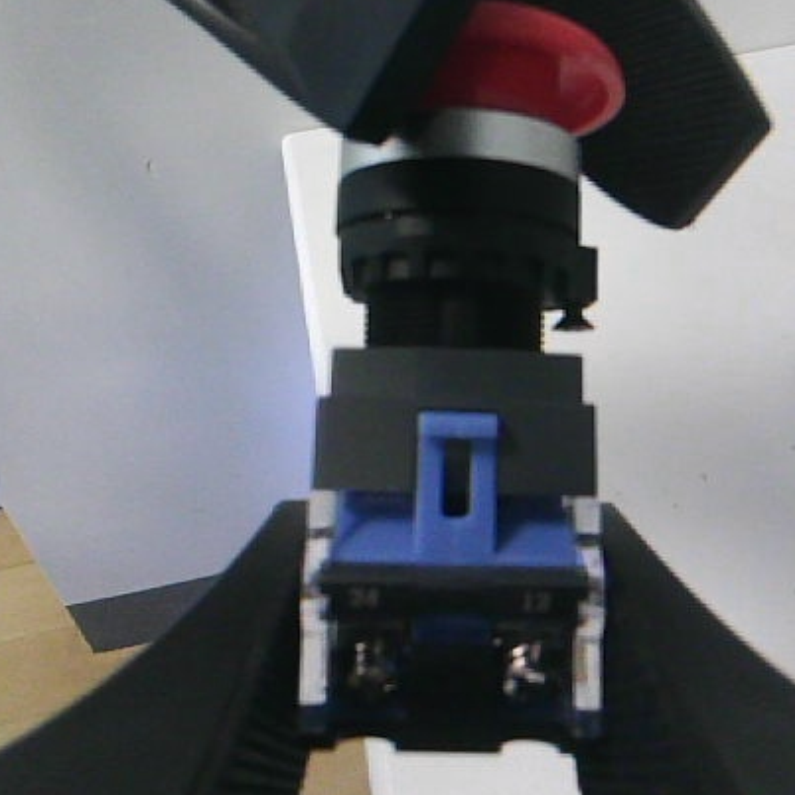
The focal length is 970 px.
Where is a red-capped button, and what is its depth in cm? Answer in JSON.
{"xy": [521, 60], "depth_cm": 10.6}
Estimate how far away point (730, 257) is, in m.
0.691
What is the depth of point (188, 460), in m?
1.097
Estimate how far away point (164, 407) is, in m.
1.032
